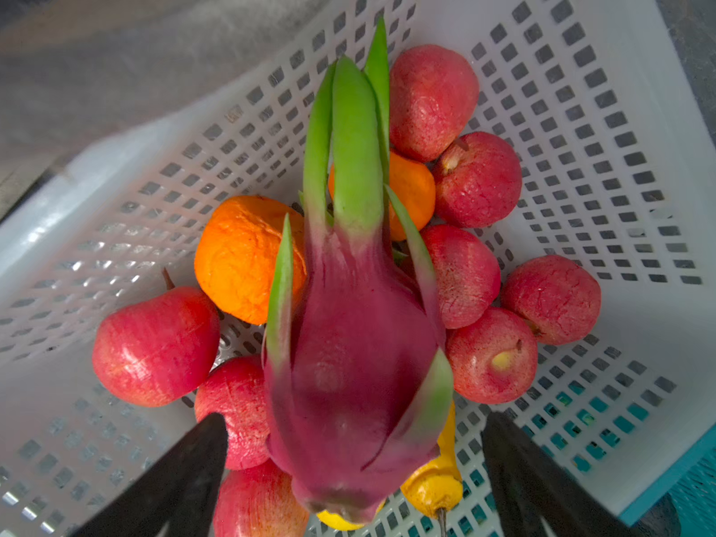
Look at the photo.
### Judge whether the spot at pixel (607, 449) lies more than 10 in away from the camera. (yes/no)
No.

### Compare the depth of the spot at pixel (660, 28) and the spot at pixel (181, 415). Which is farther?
spot at pixel (181, 415)

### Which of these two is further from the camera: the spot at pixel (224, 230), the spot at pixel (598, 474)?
spot at pixel (598, 474)

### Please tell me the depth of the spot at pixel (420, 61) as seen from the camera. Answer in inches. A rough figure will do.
6

